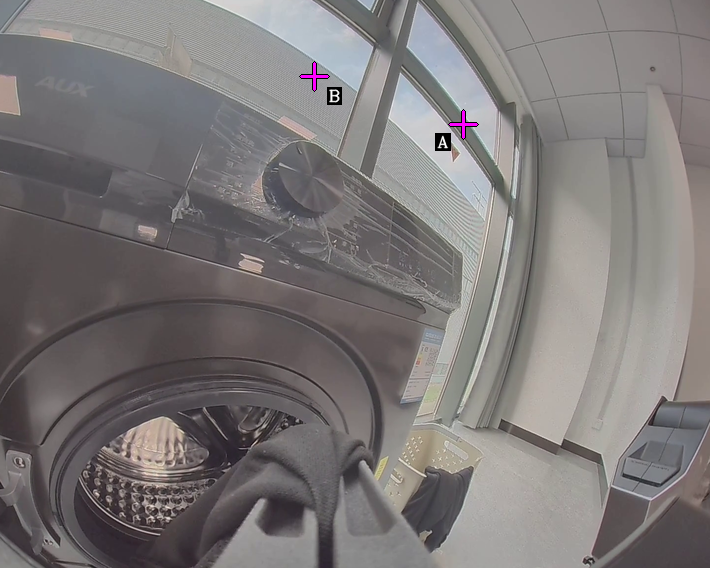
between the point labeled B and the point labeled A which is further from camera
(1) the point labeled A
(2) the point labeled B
1
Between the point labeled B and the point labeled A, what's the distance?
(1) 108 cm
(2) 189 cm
1
